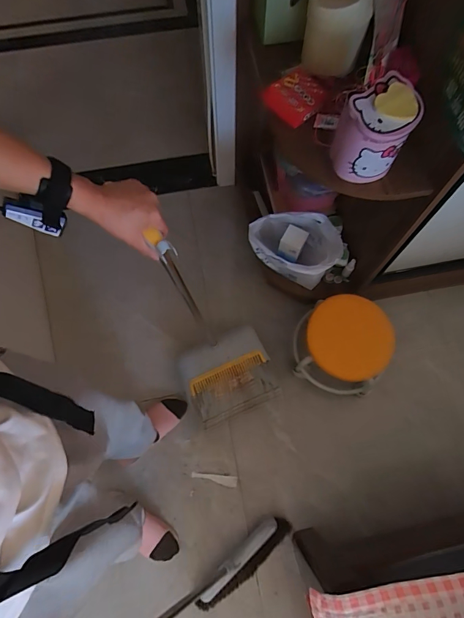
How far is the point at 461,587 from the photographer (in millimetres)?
683

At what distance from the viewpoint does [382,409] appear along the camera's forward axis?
139.0 centimetres

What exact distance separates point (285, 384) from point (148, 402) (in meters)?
0.462

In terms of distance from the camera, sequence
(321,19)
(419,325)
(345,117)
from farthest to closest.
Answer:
(419,325), (321,19), (345,117)

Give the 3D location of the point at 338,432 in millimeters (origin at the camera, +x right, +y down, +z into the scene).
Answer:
(377, 440, 1342)

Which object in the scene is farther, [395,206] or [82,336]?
[82,336]

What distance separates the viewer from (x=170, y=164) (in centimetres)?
158.2

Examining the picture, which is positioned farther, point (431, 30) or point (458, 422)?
point (458, 422)

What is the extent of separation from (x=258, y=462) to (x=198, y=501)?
0.713 feet

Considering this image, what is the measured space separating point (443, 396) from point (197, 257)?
102.8 cm

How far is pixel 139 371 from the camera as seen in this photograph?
1305mm

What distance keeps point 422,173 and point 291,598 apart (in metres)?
1.135

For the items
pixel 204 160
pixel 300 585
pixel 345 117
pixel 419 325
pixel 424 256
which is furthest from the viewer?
pixel 204 160

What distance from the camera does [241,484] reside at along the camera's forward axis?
117.0cm

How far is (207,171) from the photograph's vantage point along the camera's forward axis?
156.3 centimetres

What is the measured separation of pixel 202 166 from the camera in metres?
1.570

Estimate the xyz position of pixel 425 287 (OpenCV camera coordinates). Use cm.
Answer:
(67.5, -7.6, 131.8)

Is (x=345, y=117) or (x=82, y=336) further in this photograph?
(x=82, y=336)

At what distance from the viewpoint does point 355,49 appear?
0.815 m

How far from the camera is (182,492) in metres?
1.175

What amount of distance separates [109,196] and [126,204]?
2.7 cm

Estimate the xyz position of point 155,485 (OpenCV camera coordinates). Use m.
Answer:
(-0.238, 0.551, 1.181)

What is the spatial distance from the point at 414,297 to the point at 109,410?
1150 millimetres
